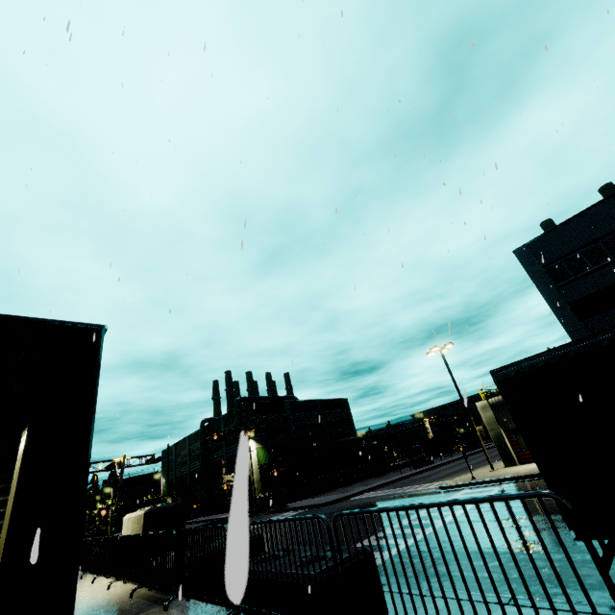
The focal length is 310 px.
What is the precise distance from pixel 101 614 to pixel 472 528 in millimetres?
6981

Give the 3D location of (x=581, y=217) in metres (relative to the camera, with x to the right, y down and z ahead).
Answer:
(19.93, -6.53, 22.34)

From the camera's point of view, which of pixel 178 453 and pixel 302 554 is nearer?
pixel 302 554

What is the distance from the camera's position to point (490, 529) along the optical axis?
10.7 m

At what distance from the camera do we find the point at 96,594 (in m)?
7.02

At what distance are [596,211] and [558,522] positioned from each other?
22.0 metres

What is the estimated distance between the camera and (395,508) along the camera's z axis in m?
2.39

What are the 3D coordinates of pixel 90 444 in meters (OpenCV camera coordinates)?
(-3.95, 2.50, 5.61)

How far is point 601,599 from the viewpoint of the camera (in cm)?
550

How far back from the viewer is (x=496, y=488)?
1773 cm

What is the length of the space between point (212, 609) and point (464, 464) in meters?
40.9

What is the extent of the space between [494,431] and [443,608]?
22237 mm

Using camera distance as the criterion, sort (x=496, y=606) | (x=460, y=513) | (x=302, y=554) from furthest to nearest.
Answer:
(x=460, y=513), (x=496, y=606), (x=302, y=554)

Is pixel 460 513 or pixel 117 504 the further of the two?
pixel 117 504

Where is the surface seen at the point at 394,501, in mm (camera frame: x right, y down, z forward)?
(6270, 13961, 22172)

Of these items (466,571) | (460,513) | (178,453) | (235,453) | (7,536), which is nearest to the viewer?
(7,536)

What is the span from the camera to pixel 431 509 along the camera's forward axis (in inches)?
640

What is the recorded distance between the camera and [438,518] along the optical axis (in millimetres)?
14102

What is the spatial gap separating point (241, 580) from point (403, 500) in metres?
25.9

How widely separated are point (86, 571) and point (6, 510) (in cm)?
914

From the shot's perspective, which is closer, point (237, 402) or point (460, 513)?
point (460, 513)

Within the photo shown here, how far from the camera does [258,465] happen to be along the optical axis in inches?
1842

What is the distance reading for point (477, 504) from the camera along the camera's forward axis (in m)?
1.99
